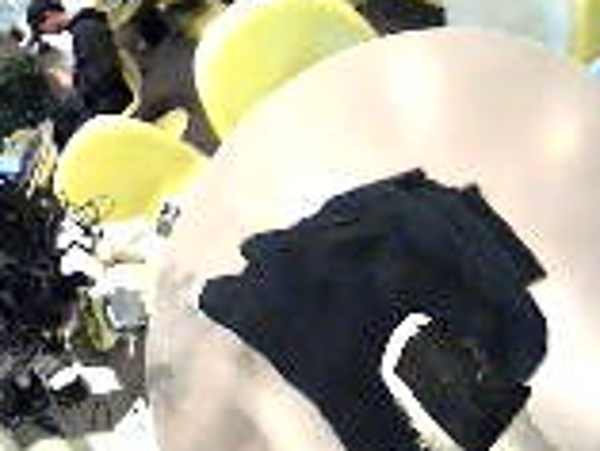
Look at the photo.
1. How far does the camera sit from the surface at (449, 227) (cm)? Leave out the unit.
24.1
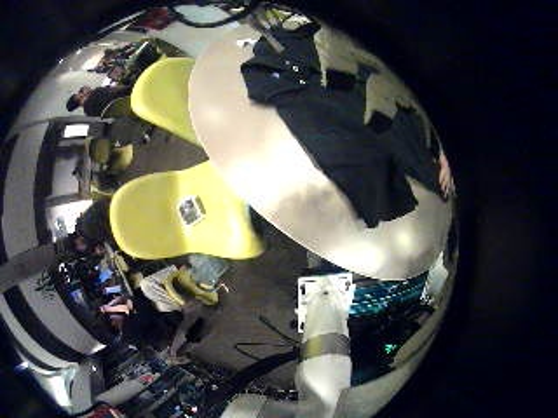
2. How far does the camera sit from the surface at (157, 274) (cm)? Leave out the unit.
117.7
